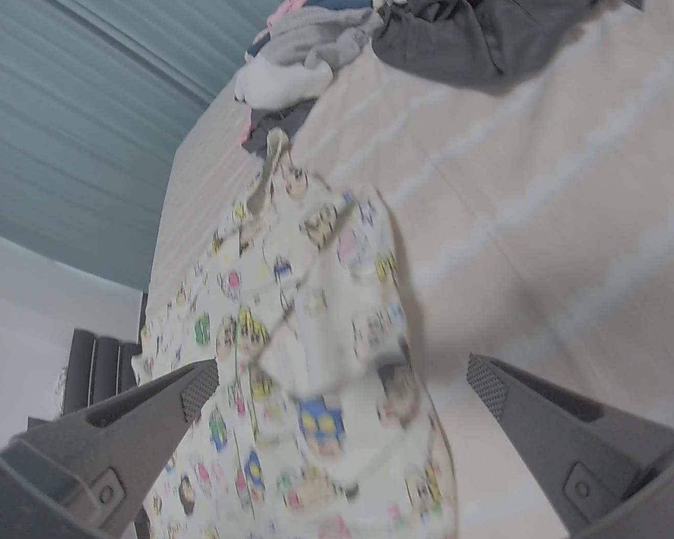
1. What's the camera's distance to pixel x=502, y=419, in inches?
~3 in
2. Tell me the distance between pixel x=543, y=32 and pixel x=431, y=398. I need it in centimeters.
~29 cm
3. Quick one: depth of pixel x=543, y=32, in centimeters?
~13 cm
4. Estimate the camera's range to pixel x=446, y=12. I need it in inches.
~9 in
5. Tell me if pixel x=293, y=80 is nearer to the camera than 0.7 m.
yep
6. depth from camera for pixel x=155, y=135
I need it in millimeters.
~1195 mm
